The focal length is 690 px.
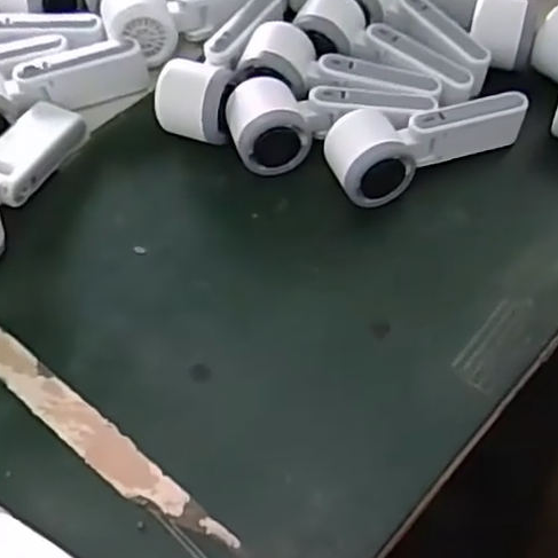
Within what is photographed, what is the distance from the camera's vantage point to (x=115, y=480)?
0.45m

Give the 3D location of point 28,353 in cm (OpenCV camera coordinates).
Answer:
(-17.4, 5.4, 50.7)

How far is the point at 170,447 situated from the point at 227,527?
67 millimetres

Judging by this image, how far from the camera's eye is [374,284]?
507mm

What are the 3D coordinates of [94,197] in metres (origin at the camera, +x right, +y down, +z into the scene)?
(-0.145, -0.063, 0.583)

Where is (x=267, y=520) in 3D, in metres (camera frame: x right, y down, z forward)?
(-0.007, 0.153, 0.426)

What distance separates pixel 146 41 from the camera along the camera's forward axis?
0.63 m

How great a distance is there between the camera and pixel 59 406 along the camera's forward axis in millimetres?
482

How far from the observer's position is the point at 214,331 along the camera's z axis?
50.7cm

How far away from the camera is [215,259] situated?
21.35 inches

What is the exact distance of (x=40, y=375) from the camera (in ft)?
1.63

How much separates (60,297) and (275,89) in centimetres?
23.5

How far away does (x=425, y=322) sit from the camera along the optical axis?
0.49 m

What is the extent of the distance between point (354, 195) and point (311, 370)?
0.14 meters

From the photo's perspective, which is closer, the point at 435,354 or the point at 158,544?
the point at 158,544

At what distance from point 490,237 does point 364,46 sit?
0.689 feet

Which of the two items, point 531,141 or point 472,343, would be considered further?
point 531,141

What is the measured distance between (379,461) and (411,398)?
0.161 feet

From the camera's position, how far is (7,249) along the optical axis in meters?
0.56

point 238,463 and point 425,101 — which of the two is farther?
point 425,101

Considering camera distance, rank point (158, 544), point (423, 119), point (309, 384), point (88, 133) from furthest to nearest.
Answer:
point (88, 133), point (423, 119), point (309, 384), point (158, 544)

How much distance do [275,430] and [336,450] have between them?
4.3cm

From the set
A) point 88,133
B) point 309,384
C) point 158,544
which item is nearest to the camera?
point 158,544
